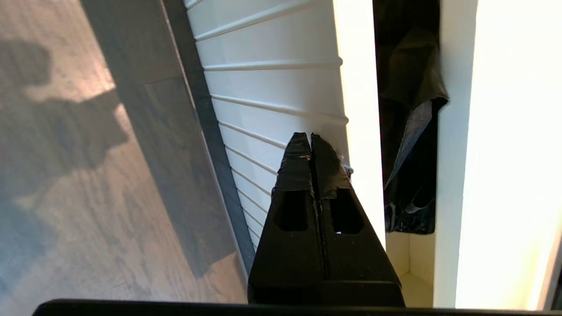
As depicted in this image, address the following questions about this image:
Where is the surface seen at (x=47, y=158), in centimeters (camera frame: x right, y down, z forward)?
(-33.0, -0.1, 39.1)

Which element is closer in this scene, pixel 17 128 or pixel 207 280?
pixel 17 128

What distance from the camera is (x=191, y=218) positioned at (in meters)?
0.53

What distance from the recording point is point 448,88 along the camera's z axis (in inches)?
6.30

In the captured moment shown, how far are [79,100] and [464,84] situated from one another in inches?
18.01

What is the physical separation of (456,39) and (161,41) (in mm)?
416

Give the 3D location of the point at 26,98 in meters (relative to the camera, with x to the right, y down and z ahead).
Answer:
(-0.335, -0.079, 0.365)

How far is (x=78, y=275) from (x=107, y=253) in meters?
0.05

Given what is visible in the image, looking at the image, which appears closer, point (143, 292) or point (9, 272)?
point (9, 272)

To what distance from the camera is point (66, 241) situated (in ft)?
1.40

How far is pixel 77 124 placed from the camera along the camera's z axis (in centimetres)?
40.0

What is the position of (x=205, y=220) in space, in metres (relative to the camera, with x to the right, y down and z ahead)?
(-0.152, 0.119, 0.548)

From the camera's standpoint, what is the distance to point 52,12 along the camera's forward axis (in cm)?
35.7

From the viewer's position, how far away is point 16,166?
0.38m

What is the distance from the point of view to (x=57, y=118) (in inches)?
15.22

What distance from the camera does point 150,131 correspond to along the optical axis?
45.5 cm

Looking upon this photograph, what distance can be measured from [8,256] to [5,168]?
0.13 m

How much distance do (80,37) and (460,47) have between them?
44.7 cm

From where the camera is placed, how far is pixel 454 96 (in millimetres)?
159

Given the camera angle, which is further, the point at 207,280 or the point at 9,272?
the point at 207,280

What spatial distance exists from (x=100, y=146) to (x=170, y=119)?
0.11 meters
